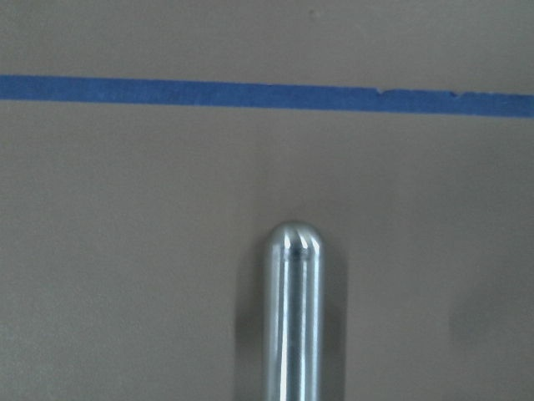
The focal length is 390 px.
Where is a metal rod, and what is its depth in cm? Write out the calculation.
Position in the image: (294, 266)
Opposite edges: (264, 311), (322, 312)
Span in pixels = √((322 − 264)² + (312 − 311)²) = 58 px
Physical span ≈ 2.3 cm
Distance from the camera = focal length × physical span ÷ span in pixels = 390 × 2.3 ÷ 58 = 15.5 cm
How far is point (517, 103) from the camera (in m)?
0.16
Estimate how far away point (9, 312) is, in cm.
16.3
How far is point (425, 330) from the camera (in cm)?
17.1
